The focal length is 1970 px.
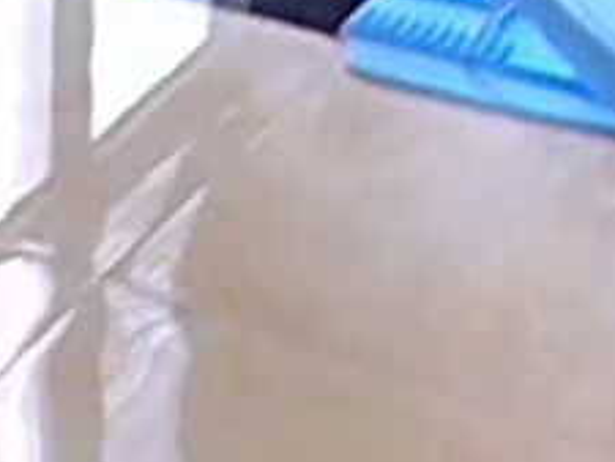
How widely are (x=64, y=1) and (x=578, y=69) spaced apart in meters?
1.27

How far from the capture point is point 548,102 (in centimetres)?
159.4

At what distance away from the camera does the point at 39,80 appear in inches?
109.52

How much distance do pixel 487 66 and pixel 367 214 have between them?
228mm

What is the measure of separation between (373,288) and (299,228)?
0.257 ft

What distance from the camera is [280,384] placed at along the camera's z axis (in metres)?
1.27

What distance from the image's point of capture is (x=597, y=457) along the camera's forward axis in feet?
4.08

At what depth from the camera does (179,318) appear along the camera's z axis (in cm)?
130.0

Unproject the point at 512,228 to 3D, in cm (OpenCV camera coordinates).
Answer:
(15.0, -0.2, 146.6)

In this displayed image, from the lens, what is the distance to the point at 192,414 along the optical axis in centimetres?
123.6

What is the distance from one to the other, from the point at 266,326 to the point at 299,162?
246 mm

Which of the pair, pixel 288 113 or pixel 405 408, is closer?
pixel 405 408

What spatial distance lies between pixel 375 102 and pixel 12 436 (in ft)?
1.73

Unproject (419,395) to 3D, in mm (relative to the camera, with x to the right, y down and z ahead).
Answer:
(72, 106, 1288)

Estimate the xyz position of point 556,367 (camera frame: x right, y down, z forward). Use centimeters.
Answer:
(16.3, 9.0, 132.0)

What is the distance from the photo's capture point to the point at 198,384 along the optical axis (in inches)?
49.36

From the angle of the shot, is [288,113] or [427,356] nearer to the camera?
[427,356]

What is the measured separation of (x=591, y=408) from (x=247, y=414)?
0.730 ft

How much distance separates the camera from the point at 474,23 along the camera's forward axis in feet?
5.33

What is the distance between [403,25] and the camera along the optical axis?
63.78 inches

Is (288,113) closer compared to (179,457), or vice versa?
(179,457)
